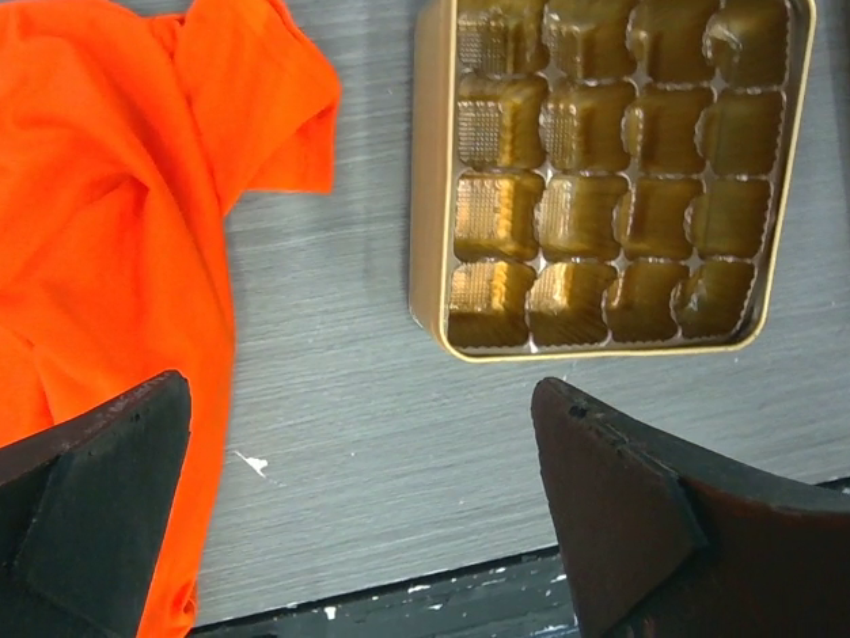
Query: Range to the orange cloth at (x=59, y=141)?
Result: 26.3 cm from the camera.
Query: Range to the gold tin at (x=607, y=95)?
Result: 28.9 cm from the camera.
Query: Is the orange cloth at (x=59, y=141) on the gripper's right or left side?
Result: Left, as far as I can tell.
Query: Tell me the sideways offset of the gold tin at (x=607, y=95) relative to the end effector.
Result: Around 12.1 cm right.
